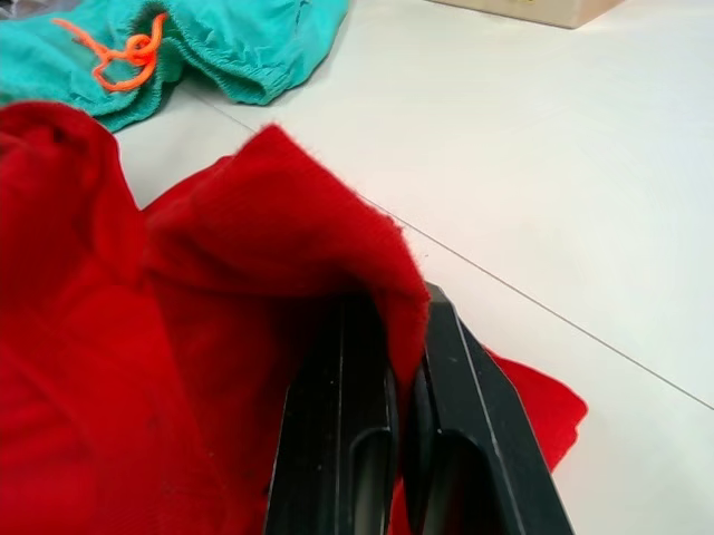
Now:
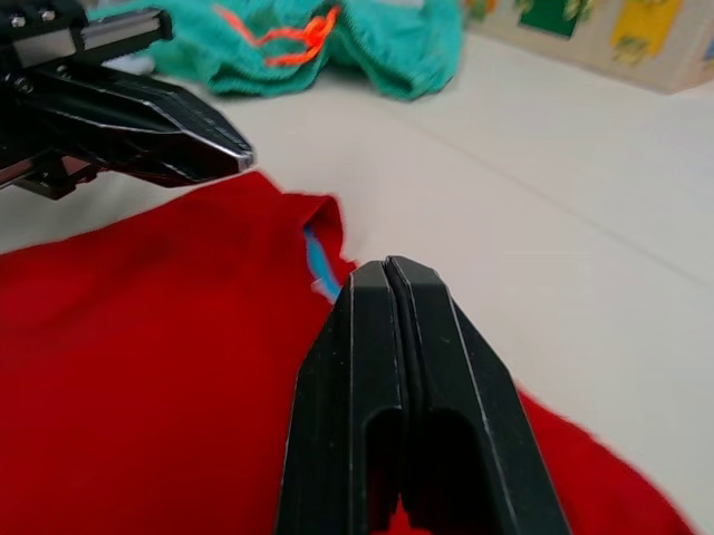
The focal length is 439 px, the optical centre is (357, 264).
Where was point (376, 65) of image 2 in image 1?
[220, 70]
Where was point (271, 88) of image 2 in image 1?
[114, 120]
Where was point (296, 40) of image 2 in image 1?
[123, 61]
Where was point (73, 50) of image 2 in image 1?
out of view
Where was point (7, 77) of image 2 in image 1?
out of view
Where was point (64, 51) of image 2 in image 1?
out of view
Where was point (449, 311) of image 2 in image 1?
on the gripper
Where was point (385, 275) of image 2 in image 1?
on the gripper
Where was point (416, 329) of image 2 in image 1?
on the gripper
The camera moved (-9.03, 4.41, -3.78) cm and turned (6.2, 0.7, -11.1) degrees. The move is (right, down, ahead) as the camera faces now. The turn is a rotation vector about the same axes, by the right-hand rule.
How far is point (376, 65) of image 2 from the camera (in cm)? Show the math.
Same point in image 1: (220, 70)
Lens distortion: small
With the camera's turn undone = (220, 70) rotated by (-6.2, -0.7, 11.1) degrees = (254, 102)
Disparity in x = 254 - 376 = -122 px
Pixels from centre = 254 - 357 = -103 px
Depth = (focal length * move right - pixels from centre * move ahead) / disparity = (439 * (-9.03) - (-103) * (-3.78)) / (-122) = (-3964.17 - 389.34) / (-122) = -4353.51 / (-122) = 35.7 cm
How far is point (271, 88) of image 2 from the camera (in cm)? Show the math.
Same point in image 1: (114, 120)
Lens distortion: small
With the camera's turn undone = (114, 120) rotated by (-6.2, -0.7, 11.1) degrees = (142, 127)
Disparity in x = 142 - 271 = -129 px
Pixels from centre = 142 - 357 = -215 px
Depth = (focal length * move right - pixels from centre * move ahead) / disparity = (439 * (-9.03) - (-215) * (-3.78)) / (-129) = (-3964.17 - 812.7) / (-129) = -4776.87 / (-129) = 37.0 cm
